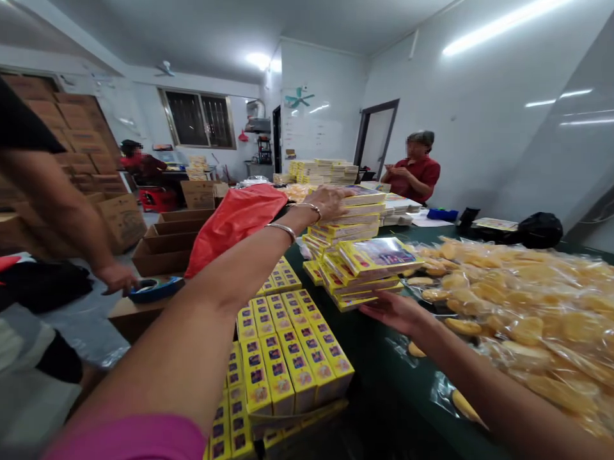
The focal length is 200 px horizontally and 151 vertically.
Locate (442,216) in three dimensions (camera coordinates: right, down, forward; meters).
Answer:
(0.761, -0.104, 1.099)

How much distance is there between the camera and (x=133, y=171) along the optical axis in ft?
8.881

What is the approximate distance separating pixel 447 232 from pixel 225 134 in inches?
202.13

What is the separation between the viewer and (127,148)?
2489 mm

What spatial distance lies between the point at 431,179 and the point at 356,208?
4.823 feet

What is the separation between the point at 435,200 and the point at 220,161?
479.6cm

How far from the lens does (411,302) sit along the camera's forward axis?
319 mm

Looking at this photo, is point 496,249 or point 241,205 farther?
point 241,205

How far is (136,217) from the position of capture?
85.88 inches

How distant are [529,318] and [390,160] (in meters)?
3.010

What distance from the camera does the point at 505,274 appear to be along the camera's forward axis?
44.1 cm

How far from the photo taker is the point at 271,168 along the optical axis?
382.5cm

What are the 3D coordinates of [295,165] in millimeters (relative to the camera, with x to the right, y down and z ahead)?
(-98, -759, 1793)

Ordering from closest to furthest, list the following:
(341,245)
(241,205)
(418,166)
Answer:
1. (341,245)
2. (241,205)
3. (418,166)

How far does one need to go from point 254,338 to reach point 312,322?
0.333ft

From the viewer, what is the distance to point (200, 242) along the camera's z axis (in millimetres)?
830

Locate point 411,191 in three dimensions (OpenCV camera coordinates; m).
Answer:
(0.828, -0.402, 1.553)

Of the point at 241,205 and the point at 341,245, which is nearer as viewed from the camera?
the point at 341,245

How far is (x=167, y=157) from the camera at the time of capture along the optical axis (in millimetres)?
4083

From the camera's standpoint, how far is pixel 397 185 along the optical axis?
5.336ft

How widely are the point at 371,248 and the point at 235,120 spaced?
5094 millimetres

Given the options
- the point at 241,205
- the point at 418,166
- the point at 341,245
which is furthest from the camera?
the point at 418,166
